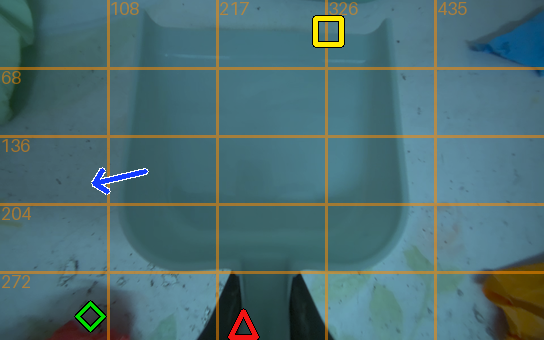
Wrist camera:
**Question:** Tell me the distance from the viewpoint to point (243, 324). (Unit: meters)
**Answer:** 0.071 m

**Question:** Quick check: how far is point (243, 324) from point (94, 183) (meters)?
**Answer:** 0.144 m

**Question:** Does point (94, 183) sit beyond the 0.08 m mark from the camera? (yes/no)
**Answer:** yes

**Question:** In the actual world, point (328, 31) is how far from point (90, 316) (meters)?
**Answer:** 0.275 m

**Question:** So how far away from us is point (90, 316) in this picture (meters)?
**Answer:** 0.134 m

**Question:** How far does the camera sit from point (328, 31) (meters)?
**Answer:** 0.166 m

